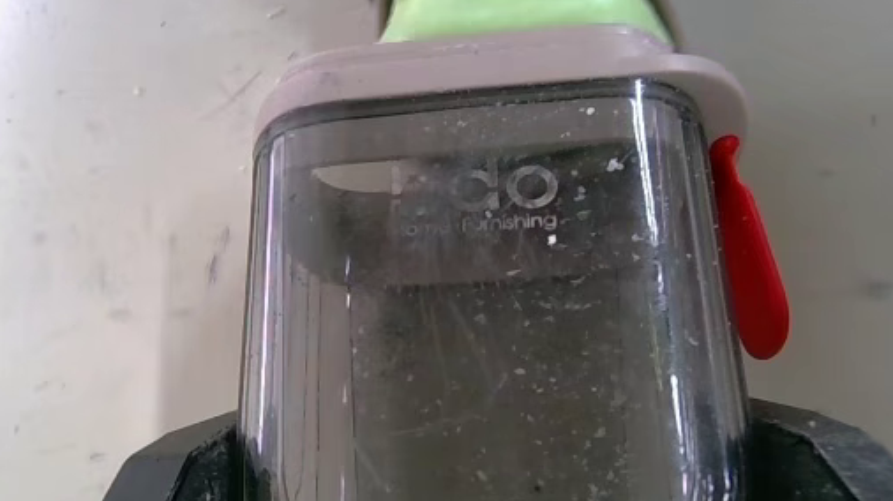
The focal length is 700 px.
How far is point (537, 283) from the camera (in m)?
0.085
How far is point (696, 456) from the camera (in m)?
0.078
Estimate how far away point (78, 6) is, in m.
0.177
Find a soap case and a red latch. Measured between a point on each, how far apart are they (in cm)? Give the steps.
Soap case: pixel (495, 461), depth ≈ 8.1 cm
Red latch: pixel (749, 254), depth ≈ 8.9 cm
Offset across the image ≈ 4.2 cm
Depth offset = 8.9 − 8.1 = 0.8 cm
Distance = √(offset across the image² + depth offset²) = √(4.2² + 0.8²) = 4.3 cm
